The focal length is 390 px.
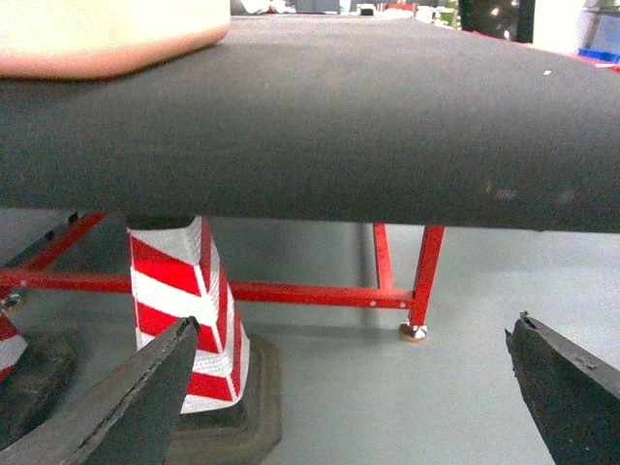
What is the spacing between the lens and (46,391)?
92.3cm

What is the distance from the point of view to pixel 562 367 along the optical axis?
0.079m

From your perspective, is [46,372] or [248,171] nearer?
[248,171]

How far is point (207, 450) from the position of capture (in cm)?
82.0

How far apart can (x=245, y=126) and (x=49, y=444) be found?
0.594ft

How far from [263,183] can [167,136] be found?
0.195 ft

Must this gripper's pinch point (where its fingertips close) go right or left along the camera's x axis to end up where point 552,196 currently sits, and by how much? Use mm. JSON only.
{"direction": "right", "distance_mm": 113}

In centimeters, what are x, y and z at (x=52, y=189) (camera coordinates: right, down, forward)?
(-14.4, -2.9, 21.2)

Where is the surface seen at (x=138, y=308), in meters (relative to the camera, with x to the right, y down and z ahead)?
(-0.315, 0.119, 0.687)

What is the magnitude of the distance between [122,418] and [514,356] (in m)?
0.114

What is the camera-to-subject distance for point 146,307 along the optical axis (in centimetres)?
69.8

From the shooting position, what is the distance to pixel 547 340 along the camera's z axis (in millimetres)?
85

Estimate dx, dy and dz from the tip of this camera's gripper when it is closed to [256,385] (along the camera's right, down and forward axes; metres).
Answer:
(-0.158, 0.336, 0.868)

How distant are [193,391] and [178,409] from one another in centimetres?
78.4

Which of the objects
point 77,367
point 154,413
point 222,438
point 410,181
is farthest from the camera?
point 77,367

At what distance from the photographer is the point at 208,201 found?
0.210m

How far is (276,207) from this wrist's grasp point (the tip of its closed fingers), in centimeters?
12.1

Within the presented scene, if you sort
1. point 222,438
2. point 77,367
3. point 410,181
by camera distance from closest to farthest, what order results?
point 410,181, point 222,438, point 77,367

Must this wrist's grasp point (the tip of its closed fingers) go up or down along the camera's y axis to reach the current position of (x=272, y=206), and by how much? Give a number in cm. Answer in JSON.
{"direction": "up", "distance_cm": 4.2}

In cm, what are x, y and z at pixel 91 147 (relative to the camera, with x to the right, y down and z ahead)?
(-12.0, -5.0, 20.7)

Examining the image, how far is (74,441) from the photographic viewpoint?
63 millimetres

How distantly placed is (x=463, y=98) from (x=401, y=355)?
0.982 meters

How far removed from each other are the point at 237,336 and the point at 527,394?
2.748 ft

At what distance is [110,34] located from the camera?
0.222 m

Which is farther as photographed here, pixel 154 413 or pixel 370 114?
pixel 370 114

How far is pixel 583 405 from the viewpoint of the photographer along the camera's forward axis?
0.255 feet

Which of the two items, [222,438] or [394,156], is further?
[222,438]
